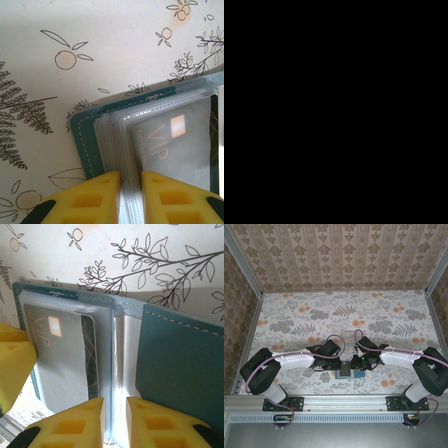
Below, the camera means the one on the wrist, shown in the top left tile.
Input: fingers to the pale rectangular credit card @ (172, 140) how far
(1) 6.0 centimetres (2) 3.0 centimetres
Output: (2) 3.0 centimetres
